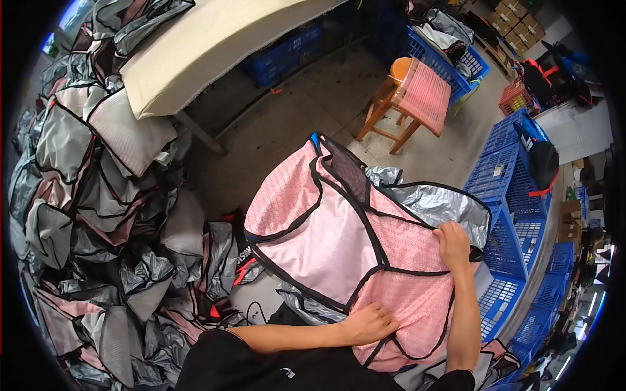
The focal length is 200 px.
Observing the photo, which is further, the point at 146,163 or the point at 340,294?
the point at 146,163

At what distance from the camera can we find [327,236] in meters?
0.421

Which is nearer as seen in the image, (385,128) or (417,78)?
(417,78)

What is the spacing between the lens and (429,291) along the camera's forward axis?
394 millimetres

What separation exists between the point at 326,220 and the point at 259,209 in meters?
0.158

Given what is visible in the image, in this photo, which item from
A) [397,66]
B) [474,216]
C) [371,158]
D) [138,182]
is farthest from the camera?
[371,158]

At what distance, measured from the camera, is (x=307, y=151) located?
0.582m

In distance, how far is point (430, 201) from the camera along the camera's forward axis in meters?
0.494

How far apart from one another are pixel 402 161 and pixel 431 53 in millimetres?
782

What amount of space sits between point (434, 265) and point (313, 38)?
1.417 m

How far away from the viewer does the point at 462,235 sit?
36.5 centimetres

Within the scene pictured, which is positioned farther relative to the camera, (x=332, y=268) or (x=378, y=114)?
(x=378, y=114)

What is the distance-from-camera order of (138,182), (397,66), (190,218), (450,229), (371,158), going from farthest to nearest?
(371,158), (190,218), (397,66), (138,182), (450,229)

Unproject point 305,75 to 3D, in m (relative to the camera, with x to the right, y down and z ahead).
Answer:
(-0.054, -0.828, 1.223)

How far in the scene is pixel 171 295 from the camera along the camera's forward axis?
28.72 inches

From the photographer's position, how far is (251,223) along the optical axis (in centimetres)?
43.7

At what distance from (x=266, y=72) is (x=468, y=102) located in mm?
1704

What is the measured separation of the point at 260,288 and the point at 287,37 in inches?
60.78

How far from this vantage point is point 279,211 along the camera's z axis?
18.95 inches

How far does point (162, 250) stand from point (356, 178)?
84.2 cm

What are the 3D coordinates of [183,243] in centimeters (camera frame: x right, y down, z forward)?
(-57.3, 22.2, 73.2)

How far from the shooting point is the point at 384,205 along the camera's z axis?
1.623 ft

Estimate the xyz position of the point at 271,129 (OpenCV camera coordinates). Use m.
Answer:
(-0.267, -0.404, 1.206)
